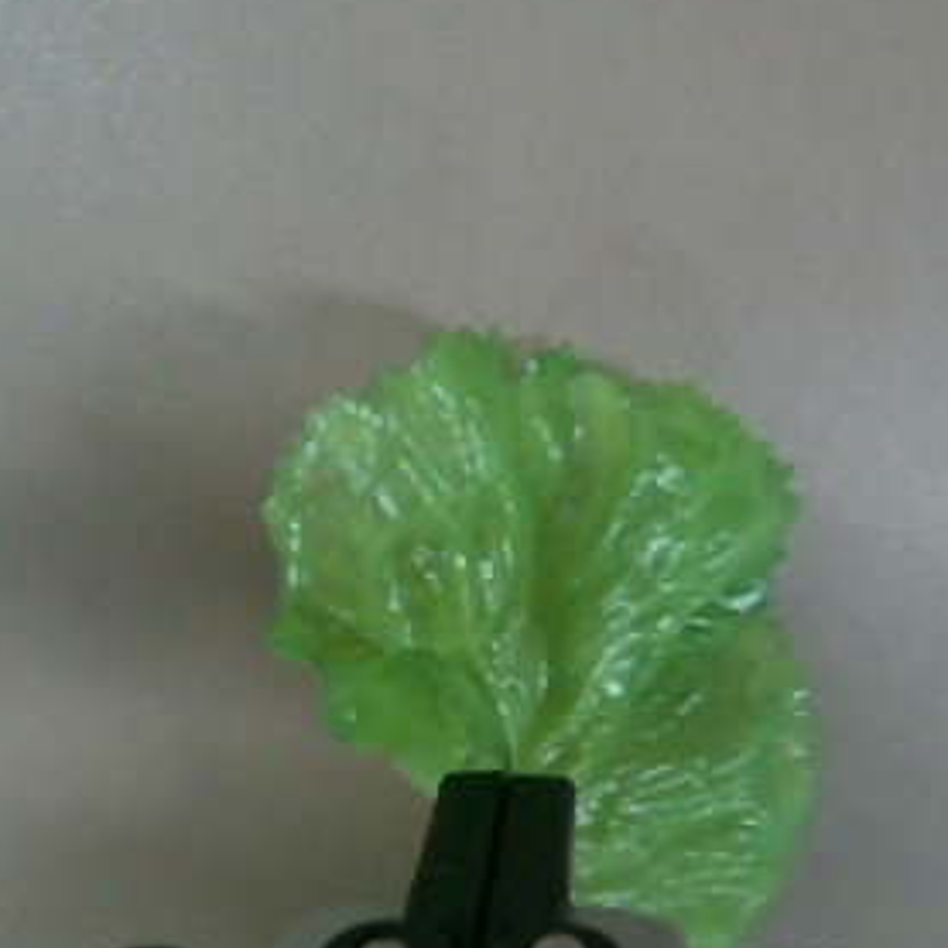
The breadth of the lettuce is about 54 millimetres.
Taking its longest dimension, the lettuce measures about 81 millimetres.
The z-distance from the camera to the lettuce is 164 millimetres.
